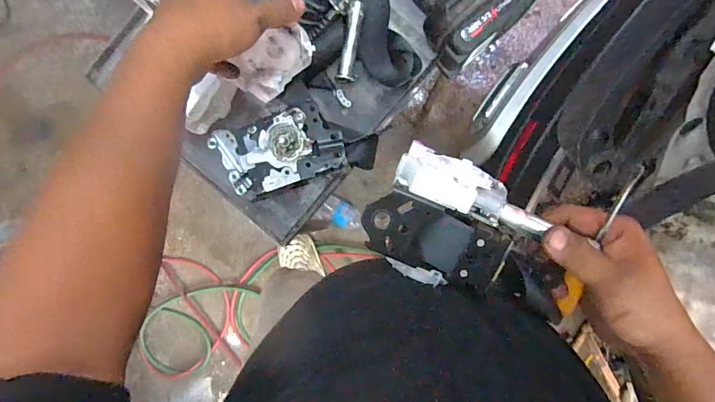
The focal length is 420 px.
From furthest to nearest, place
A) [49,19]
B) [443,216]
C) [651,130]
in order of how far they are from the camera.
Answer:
[49,19], [651,130], [443,216]

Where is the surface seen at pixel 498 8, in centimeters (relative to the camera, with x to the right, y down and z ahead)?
(15.2, -20.6, 46.1)

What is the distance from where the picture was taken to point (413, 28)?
1.747 ft

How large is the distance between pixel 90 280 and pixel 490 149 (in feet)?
3.274

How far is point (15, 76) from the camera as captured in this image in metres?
1.416

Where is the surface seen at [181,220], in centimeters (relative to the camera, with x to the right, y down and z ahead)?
(-57.6, 6.5, 136.7)

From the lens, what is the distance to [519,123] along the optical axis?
3.359 ft

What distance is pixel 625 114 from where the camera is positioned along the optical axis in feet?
2.948

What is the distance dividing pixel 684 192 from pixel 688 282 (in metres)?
0.144

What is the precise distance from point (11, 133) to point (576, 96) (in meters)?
1.722

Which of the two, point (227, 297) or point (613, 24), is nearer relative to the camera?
point (613, 24)

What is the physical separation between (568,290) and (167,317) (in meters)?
1.337

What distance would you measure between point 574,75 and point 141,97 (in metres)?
0.912

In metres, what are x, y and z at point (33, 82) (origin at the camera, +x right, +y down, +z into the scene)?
(-1.088, -0.393, 1.428)

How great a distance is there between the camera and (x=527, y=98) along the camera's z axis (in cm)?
102.5

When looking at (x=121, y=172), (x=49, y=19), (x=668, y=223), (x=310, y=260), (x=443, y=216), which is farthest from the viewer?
(x=49, y=19)

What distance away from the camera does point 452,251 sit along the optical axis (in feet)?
1.162

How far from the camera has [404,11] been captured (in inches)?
21.05

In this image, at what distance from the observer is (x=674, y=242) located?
65.6 cm

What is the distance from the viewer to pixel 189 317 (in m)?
1.384

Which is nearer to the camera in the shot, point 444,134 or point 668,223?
point 668,223

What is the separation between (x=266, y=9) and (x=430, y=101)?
1.040 metres

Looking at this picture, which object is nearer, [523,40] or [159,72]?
[159,72]
